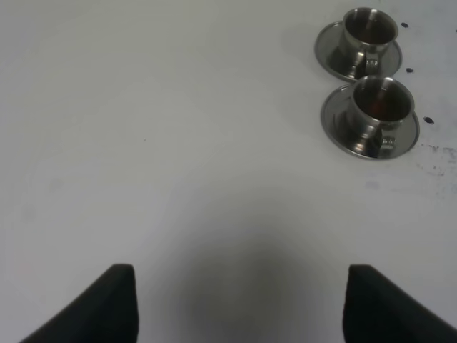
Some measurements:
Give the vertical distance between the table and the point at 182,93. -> 0.0 cm
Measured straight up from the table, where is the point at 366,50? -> 4.3 cm
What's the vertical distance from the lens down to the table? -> 36.6 cm
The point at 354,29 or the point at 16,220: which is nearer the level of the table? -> the point at 16,220
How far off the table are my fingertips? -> 24.8 cm
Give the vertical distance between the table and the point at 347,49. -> 3.4 cm
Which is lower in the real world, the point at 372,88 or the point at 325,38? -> the point at 325,38
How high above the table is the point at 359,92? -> 4.6 cm
